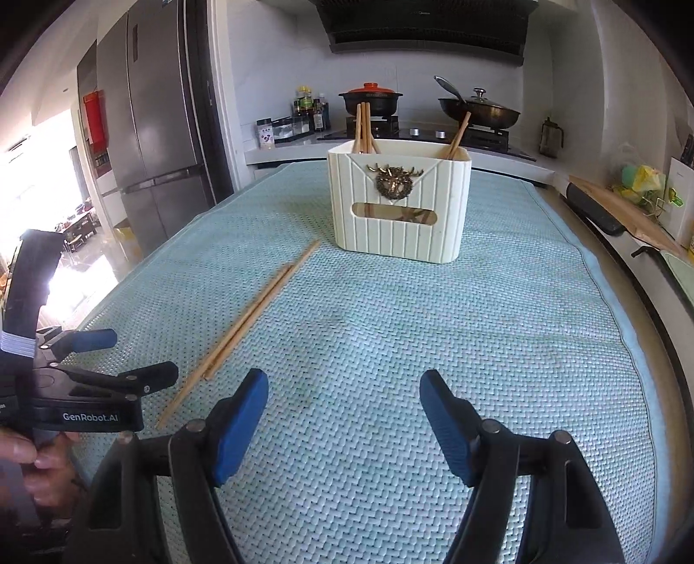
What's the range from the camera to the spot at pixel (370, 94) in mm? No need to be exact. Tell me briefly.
About 762 millimetres from the camera.

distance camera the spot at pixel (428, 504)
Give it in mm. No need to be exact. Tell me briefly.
Roughly 121 millimetres.

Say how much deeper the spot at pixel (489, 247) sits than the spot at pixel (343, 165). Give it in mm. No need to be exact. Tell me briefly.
68 millimetres behind.

